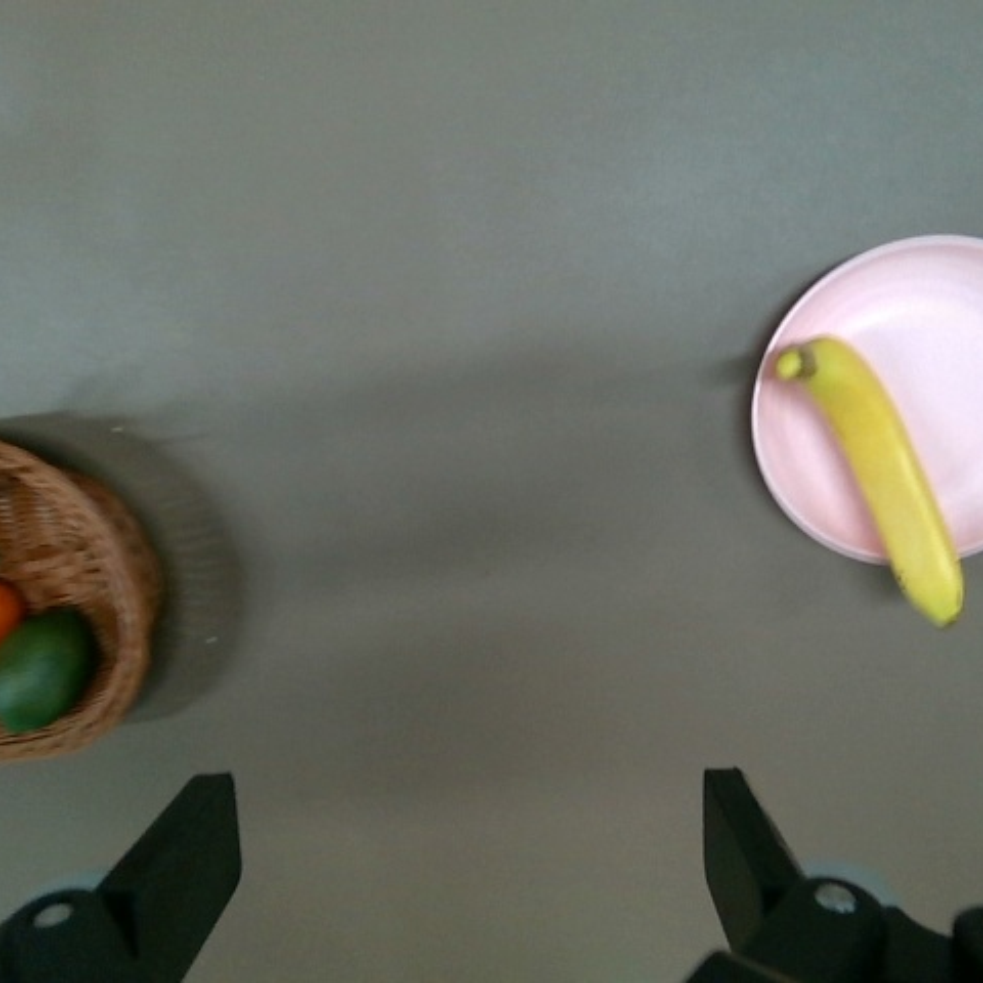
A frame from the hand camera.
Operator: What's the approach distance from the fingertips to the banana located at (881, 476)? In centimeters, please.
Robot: 30 centimeters
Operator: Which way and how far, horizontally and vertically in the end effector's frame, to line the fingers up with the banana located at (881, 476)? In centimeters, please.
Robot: 22 centimeters to the right; 4 centimeters up
